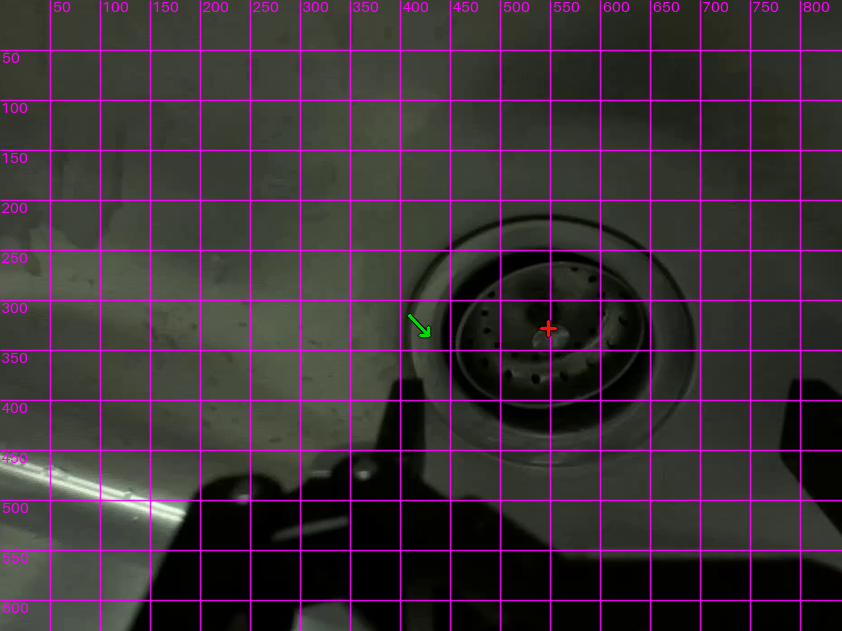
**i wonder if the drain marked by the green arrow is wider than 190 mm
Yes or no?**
No.

